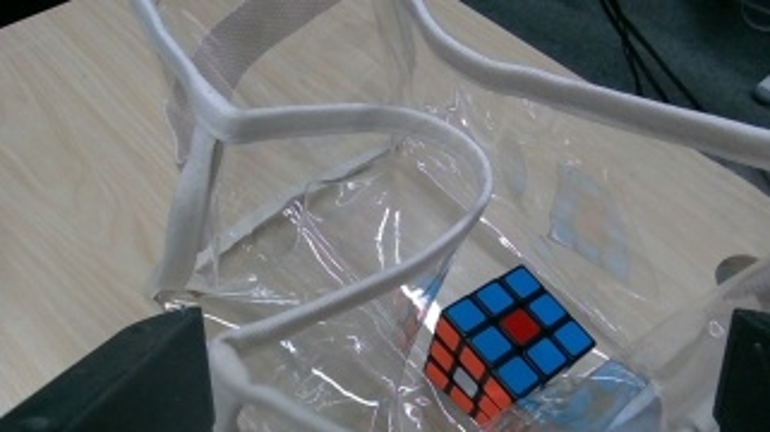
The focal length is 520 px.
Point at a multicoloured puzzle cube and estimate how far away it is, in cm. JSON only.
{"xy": [509, 339], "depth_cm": 24.8}
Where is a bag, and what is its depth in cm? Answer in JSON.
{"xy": [394, 171], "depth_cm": 37.2}
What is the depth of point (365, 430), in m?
0.280
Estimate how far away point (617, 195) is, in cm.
37.9
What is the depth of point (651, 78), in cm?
146.3
